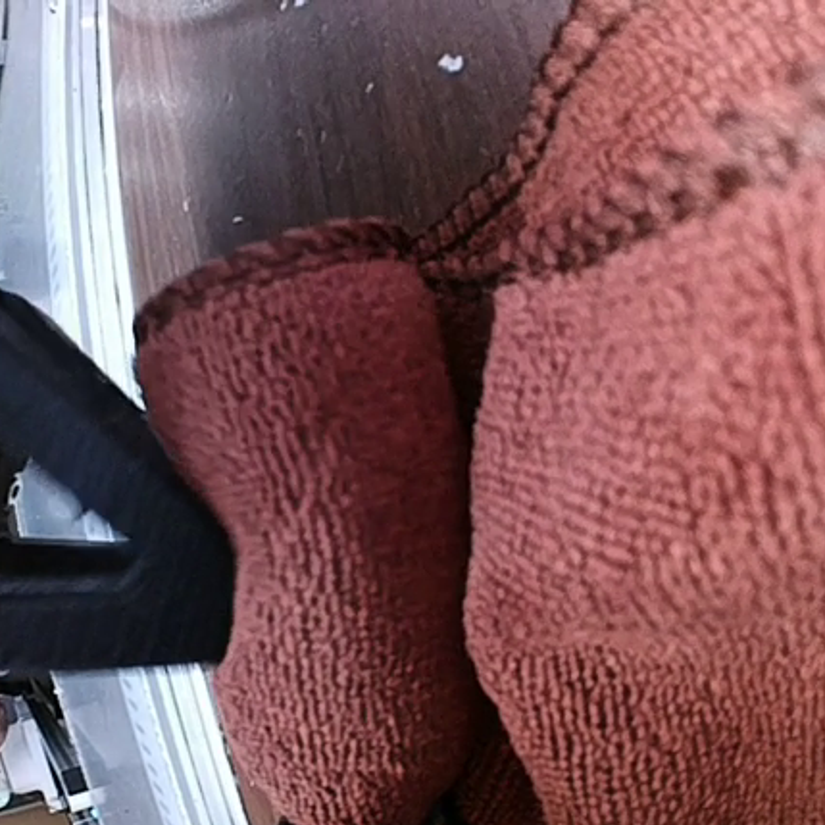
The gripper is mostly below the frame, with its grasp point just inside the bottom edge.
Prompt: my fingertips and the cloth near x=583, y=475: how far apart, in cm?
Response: 6.6

